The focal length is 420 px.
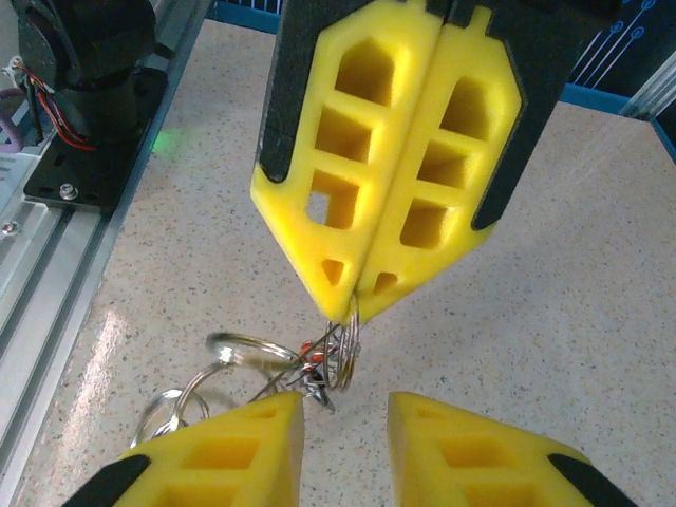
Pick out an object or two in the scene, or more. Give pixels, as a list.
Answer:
- thin keyring (353, 346)

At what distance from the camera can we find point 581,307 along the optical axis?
0.42 metres

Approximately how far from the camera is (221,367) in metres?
0.27

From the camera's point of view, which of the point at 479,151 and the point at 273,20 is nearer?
the point at 479,151

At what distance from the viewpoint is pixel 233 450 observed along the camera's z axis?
0.07 meters

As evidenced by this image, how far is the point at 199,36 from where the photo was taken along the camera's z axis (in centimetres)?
52.2

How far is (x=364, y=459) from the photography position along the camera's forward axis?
0.29 m

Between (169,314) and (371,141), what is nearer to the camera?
(371,141)

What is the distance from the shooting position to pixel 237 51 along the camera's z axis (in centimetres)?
52.2

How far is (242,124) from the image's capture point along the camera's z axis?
0.45 metres

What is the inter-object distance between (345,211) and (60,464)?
27.7cm

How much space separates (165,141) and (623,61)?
0.72 metres

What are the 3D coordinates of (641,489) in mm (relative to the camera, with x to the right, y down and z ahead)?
(241, 185, 327)

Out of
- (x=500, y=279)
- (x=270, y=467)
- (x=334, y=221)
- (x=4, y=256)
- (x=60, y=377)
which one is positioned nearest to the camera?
(x=270, y=467)

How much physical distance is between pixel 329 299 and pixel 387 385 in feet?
0.85

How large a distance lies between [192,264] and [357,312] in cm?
28.7

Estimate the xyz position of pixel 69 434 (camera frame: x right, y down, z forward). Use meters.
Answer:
(-0.173, 0.113, 0.261)

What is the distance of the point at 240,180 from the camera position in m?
0.41
